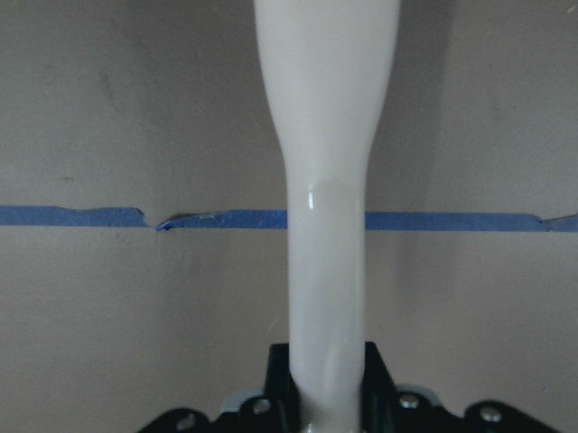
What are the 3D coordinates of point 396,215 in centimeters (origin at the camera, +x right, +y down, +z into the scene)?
(5.0, -0.1, 19.9)

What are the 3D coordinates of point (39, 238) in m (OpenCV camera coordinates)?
(-0.117, 0.010, 0.194)

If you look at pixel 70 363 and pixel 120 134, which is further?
pixel 70 363

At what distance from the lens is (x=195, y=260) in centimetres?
20.4

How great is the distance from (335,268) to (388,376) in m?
0.04

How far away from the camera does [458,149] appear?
0.19 m

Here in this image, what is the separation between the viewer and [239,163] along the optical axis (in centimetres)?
18.4

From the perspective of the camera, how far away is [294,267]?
131mm

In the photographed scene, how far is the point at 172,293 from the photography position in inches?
8.33

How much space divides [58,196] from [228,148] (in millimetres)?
79

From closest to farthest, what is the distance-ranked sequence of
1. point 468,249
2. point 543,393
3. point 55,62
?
point 55,62
point 468,249
point 543,393

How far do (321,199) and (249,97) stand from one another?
0.226 feet

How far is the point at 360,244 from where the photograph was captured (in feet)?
0.43

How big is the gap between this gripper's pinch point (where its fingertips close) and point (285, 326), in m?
0.07

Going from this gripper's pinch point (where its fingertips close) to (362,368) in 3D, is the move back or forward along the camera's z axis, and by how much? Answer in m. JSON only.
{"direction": "back", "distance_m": 0.025}

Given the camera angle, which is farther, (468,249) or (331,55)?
(468,249)

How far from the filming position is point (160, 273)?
8.12 inches

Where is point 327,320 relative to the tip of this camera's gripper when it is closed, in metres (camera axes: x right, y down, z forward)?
(-0.001, -0.027, -0.033)

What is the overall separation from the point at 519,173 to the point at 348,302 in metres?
0.12

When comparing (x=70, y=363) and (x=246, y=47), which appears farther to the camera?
(x=70, y=363)

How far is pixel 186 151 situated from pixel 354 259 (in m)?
0.09

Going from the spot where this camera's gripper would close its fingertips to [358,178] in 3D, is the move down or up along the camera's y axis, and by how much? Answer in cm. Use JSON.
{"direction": "up", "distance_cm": 7.0}

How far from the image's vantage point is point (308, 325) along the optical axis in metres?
0.13

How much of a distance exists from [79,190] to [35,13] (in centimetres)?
7.1

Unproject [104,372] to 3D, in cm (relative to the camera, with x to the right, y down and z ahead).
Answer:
(-10.3, 8.6, 23.2)

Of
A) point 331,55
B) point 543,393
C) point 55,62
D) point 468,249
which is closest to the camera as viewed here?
point 331,55

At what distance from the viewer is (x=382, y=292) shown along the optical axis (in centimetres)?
21.8
